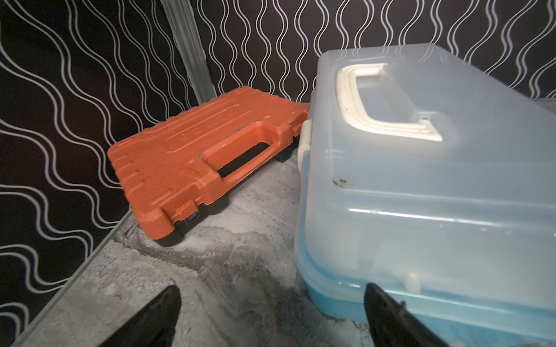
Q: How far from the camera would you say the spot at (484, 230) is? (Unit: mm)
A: Roughly 85 mm from the viewpoint.
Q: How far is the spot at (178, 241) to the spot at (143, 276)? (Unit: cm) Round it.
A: That's roughly 4 cm.
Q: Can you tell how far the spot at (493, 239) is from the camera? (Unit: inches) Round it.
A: Depth: 3 in.
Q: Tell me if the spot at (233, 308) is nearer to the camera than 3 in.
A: No.
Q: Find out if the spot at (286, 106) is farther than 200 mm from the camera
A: Yes.
